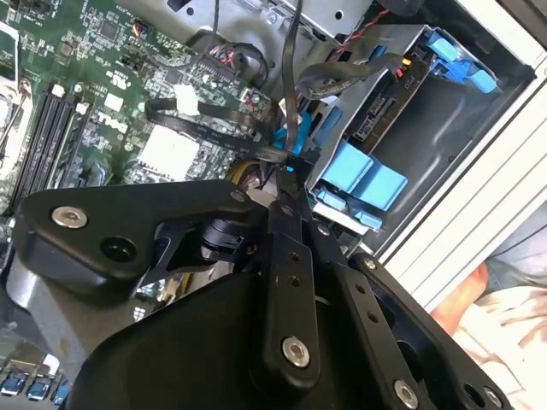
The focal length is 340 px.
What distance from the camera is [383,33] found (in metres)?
0.213

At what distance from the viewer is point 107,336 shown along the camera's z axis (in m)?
0.063

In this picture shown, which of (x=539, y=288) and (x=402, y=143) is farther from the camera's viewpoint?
(x=539, y=288)

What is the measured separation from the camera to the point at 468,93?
22.5 cm

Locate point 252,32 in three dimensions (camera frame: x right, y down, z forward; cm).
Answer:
(-1.8, -15.2, 29.6)

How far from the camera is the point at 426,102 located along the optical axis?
0.260 metres

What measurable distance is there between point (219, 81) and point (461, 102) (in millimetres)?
195

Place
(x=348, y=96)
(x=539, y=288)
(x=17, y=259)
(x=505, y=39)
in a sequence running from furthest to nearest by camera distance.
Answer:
(x=539, y=288)
(x=348, y=96)
(x=505, y=39)
(x=17, y=259)

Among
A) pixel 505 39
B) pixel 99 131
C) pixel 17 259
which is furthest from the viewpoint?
pixel 99 131

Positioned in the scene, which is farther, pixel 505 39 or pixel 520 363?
pixel 520 363

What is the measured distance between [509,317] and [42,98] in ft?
2.791

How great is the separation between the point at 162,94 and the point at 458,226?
15.46 inches

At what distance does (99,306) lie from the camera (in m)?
0.067

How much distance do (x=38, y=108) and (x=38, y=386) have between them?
24.2 cm

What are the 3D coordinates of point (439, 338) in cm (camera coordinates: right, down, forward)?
(4.5, 3.7, 9.1)

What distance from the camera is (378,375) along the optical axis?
66 millimetres

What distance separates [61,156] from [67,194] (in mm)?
263

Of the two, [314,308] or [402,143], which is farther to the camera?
[402,143]

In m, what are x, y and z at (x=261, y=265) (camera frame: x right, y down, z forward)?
(-0.003, 0.016, 0.089)

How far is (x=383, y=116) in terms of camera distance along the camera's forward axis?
0.200m

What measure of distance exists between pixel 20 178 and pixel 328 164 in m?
0.287

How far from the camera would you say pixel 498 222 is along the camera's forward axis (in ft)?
1.473

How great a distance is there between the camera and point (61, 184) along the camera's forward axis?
31.7 cm
